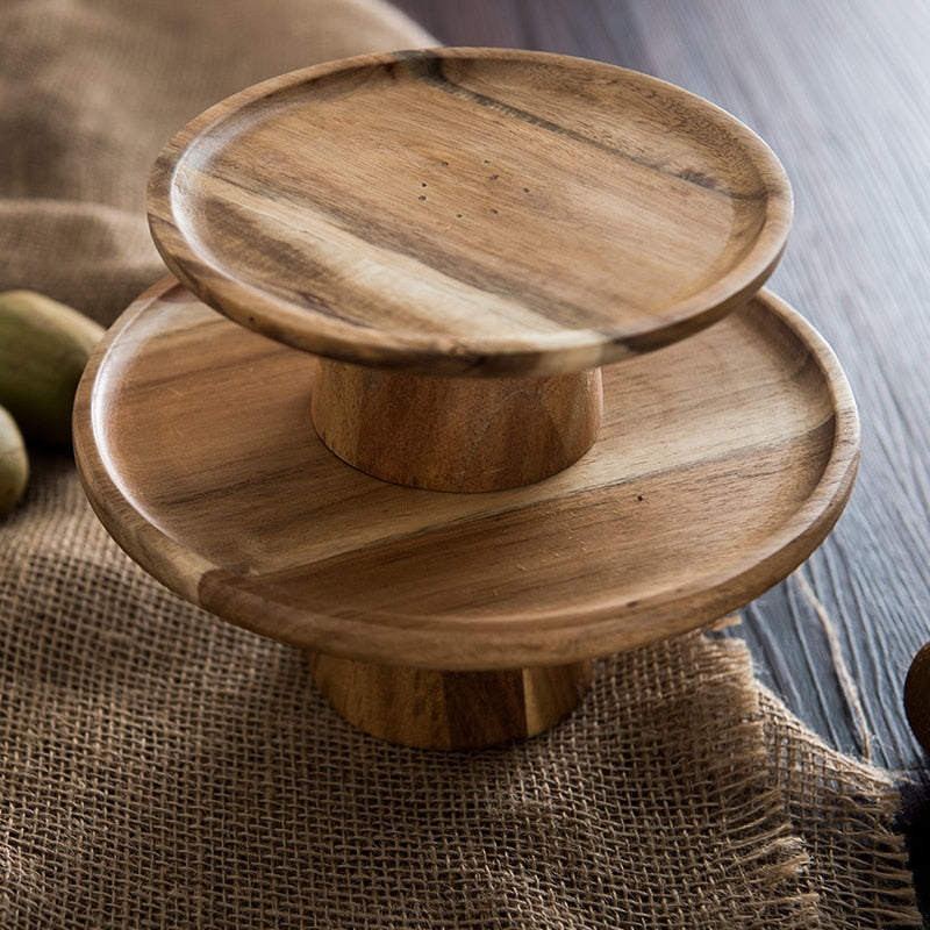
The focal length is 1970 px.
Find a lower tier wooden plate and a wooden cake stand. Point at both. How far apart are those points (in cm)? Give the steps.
Lower tier wooden plate: at (446, 558), depth ~ 68.7 cm
Wooden cake stand: at (464, 380), depth ~ 68.9 cm
Offset in the image plane ~ 6.2 cm
Depth offset = 68.9 - 68.7 = 0.2 cm
Distance = sqrt(offset in the image plane**2 + depth offset**2) = sqrt(6.2**2 + 0.2**2) = 6.2 cm
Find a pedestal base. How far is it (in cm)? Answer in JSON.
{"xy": [450, 700], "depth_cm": 76.0}
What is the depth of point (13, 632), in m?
0.810
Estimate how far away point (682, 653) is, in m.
0.802
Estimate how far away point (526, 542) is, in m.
0.695
